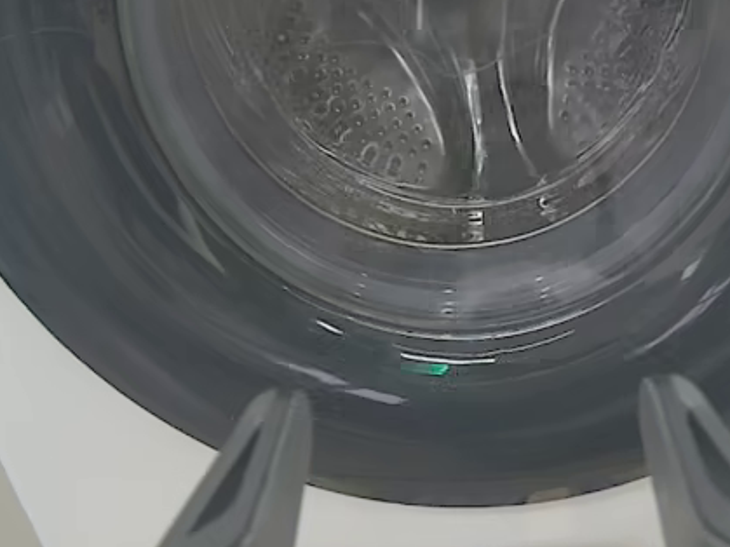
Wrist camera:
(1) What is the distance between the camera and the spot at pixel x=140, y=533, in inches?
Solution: 22.1 in
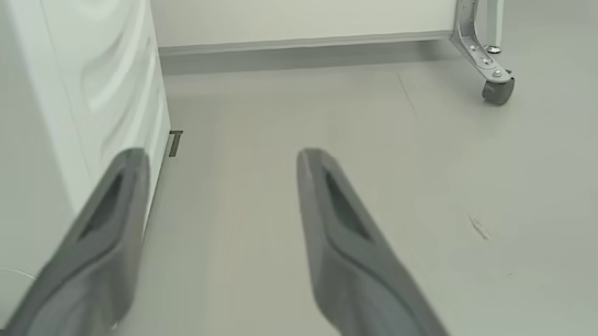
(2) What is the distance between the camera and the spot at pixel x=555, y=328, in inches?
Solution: 25.3 in
